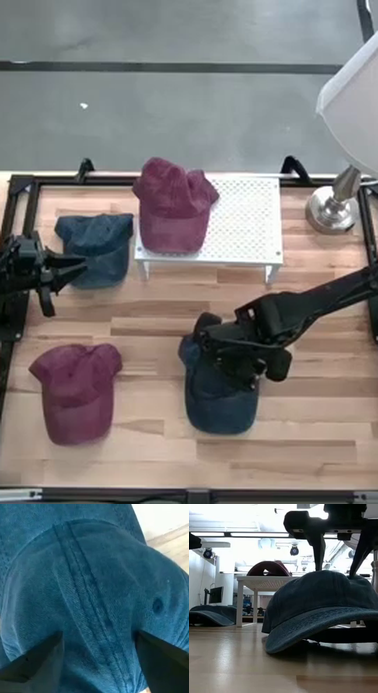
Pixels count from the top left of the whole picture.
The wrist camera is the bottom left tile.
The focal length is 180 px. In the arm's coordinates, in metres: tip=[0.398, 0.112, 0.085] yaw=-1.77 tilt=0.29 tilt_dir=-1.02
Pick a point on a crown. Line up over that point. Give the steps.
Crown: pixel (97, 638)
Where the gripper would land: (102, 638)
Gap right in the picture ≈ -0.007 m
Gap up in the picture ≈ 0.004 m
Picture right, in the arm's axes = (cos(yaw), sin(yaw)) = (cos(-1.77), sin(-1.77)) = (-0.198, -0.980)
Picture up, in the arm's axes = (-sin(yaw), cos(yaw)) = (0.980, -0.198)
Move = gap right * picture right + gap up * picture up = -0.007 * (-0.198, -0.980) + 0.004 * (0.980, -0.198) = (0.005, 0.006) m
Goal = tip + move = (0.398, 0.112) + (0.005, 0.006) = (0.403, 0.118) m
Length of the move = sqrt(0.005^2 + 0.006^2) = 0.008 m
Lined up already (within 0.02 m)? 0.008 < 0.02, so yes
